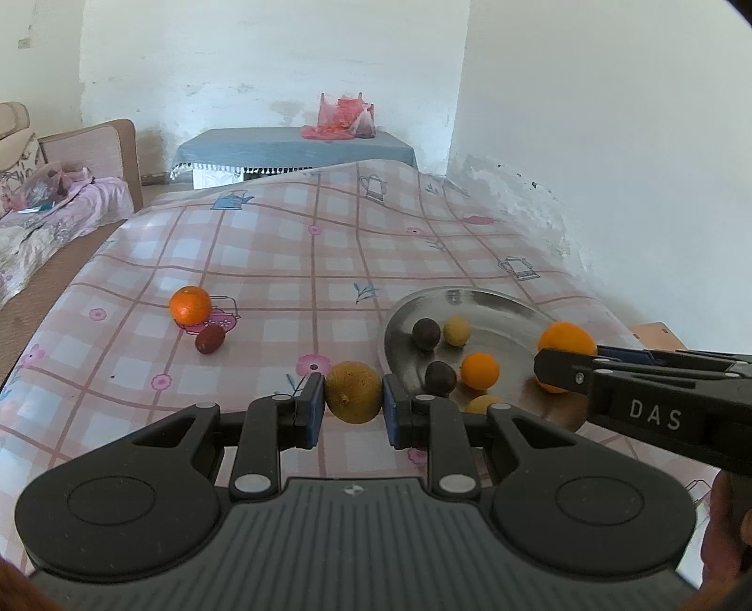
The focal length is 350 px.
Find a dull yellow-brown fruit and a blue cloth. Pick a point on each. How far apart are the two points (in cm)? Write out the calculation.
Dull yellow-brown fruit: pixel (354, 391), depth ≈ 13.4 cm
Blue cloth: pixel (292, 146), depth ≈ 161.9 cm
Difference in the image plane ≈ 86.3 cm
Depth difference = 161.9 − 13.4 = 148.5 cm
Distance = √(difference in the image plane² + depth difference²) = √(86.3² + 148.5²) = 171.8 cm
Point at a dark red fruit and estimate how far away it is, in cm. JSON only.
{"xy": [209, 340], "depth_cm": 27.4}
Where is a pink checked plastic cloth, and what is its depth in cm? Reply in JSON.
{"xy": [292, 263], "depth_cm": 41.9}
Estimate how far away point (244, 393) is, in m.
0.248
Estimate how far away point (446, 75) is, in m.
2.102
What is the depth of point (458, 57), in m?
2.021
